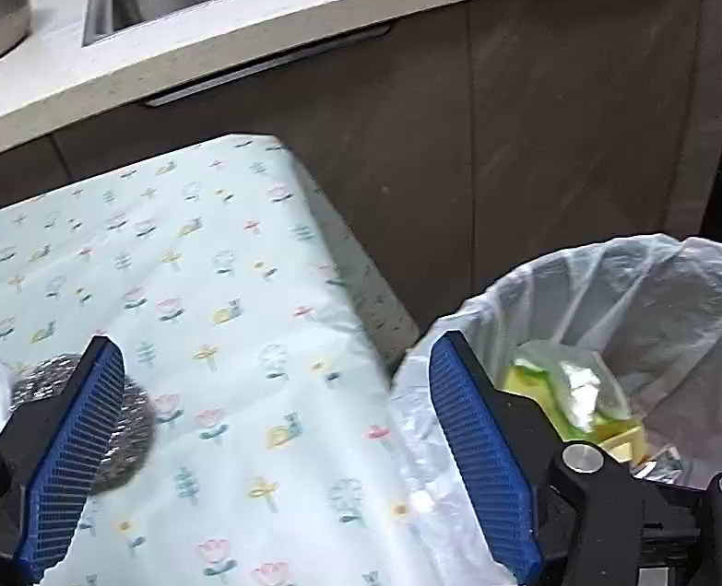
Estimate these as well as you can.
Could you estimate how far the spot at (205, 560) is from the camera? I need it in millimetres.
247 millimetres
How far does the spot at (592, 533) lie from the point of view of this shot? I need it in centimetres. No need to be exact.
7 centimetres
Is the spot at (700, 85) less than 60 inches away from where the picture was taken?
yes
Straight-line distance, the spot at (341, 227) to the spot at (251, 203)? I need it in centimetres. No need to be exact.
17 centimetres
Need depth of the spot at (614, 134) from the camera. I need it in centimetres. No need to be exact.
88 centimetres
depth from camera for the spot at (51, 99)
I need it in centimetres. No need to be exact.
49 centimetres
